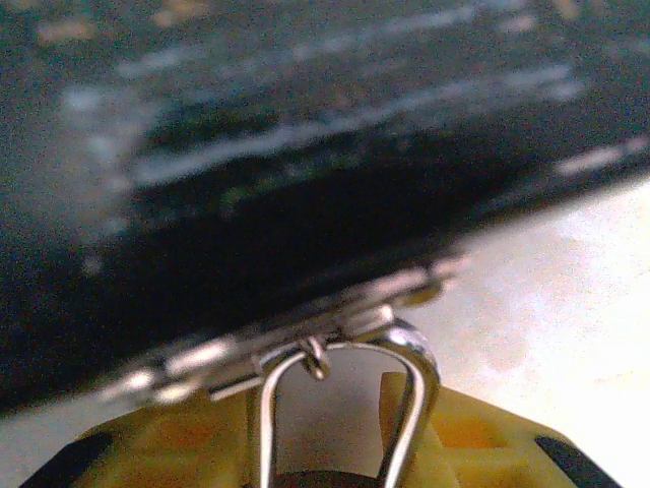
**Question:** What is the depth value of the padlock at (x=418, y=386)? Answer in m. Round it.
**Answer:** 0.07

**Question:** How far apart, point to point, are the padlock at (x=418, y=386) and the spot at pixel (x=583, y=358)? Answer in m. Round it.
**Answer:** 0.07

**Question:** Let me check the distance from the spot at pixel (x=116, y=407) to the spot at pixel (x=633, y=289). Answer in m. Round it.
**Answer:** 0.14

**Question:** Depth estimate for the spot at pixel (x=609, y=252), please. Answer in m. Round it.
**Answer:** 0.12

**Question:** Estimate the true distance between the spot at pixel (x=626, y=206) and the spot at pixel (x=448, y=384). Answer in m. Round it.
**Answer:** 0.08

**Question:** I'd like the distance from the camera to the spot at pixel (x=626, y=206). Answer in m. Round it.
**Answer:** 0.12

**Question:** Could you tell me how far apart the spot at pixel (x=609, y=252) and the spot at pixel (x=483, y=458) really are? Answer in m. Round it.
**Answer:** 0.09

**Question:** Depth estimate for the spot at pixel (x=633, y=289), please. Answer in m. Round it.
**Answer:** 0.11

